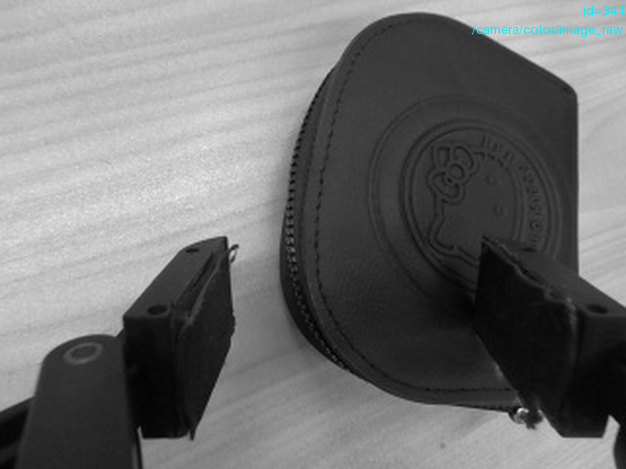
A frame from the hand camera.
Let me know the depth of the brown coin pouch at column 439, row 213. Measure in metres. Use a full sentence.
The distance between the lens and the brown coin pouch at column 439, row 213 is 0.113 m.

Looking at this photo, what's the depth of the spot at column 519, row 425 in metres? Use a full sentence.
The depth of the spot at column 519, row 425 is 0.140 m.

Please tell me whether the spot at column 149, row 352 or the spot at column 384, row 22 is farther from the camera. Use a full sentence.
Given the spot at column 149, row 352 and the spot at column 384, row 22, the farther one from the lens is the spot at column 384, row 22.

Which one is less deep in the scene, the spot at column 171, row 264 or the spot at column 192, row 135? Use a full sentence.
Between the spot at column 171, row 264 and the spot at column 192, row 135, the one closer to the camera is the spot at column 171, row 264.

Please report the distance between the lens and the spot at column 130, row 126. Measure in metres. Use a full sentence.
Looking through the camera, the spot at column 130, row 126 is about 0.123 m away.

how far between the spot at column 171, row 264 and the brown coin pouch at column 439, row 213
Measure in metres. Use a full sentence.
Between the spot at column 171, row 264 and the brown coin pouch at column 439, row 213, the distance is 0.069 m.

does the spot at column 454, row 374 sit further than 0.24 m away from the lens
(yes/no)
no

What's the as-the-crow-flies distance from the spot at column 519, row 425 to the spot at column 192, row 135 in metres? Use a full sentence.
The spot at column 519, row 425 and the spot at column 192, row 135 are 0.141 m apart.

